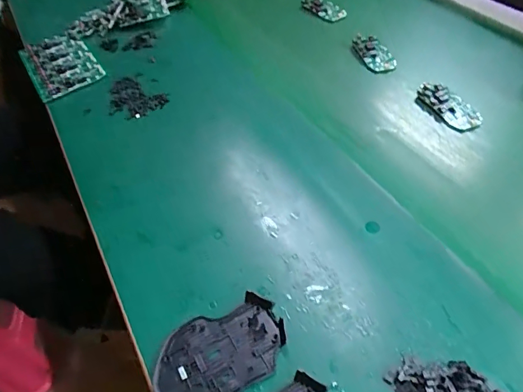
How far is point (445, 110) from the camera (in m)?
0.524
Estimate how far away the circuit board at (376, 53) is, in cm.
62.6
